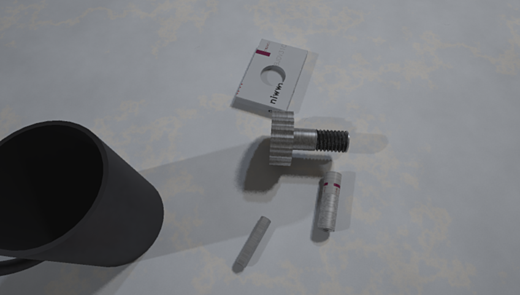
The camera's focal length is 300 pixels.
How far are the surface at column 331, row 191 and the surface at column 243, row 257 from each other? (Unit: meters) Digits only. 0.090
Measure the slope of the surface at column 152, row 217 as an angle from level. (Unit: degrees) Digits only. 90
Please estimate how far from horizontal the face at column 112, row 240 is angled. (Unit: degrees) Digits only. 90
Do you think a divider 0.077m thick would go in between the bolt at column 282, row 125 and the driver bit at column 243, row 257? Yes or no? No.
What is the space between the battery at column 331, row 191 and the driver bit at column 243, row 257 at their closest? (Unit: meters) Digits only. 0.039
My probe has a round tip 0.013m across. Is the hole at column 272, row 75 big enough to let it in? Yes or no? Yes.
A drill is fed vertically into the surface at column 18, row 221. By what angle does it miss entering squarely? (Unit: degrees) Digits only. 90
